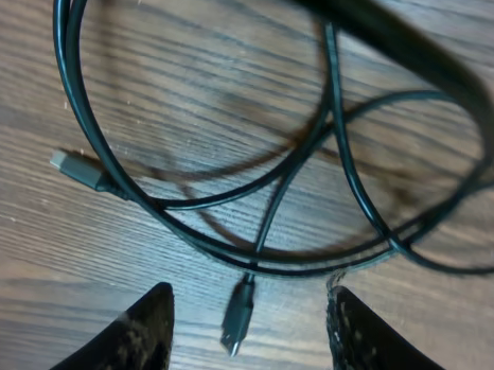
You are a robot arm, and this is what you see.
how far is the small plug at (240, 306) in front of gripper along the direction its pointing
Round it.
Roughly 0.07 metres ahead of the tips.
